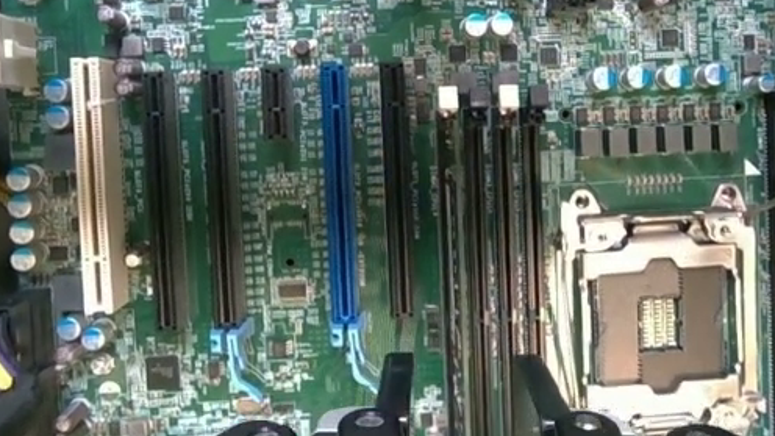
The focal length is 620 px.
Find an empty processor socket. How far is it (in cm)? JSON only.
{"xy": [666, 322], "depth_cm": 22.9}
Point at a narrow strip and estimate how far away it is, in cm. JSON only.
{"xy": [478, 244], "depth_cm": 22.3}
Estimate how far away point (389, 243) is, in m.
0.219
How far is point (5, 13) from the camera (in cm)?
21.3
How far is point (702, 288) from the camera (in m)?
0.228
